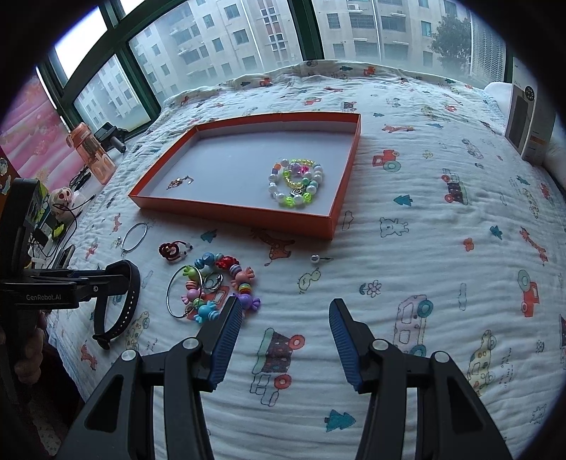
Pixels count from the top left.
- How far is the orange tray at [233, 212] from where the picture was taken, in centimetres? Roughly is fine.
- 19 cm.
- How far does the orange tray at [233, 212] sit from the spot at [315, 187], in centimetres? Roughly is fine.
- 8 cm.
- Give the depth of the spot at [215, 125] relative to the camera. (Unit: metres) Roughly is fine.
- 0.34 m.
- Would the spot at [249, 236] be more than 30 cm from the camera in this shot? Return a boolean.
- False
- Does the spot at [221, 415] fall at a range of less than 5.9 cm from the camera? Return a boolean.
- False
